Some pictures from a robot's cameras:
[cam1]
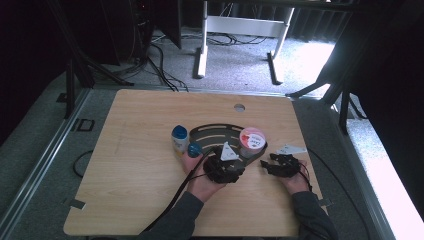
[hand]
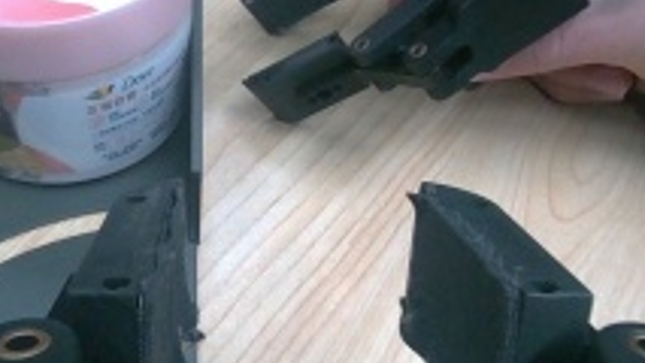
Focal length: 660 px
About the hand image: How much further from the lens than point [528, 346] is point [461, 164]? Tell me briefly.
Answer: Approximately 18.0 cm.
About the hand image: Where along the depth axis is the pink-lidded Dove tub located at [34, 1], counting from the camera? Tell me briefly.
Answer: Roughly 16.8 cm.
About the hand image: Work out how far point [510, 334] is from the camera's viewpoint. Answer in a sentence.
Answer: It's roughly 7.7 cm from the lens.
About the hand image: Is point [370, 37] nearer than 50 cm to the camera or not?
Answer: Yes
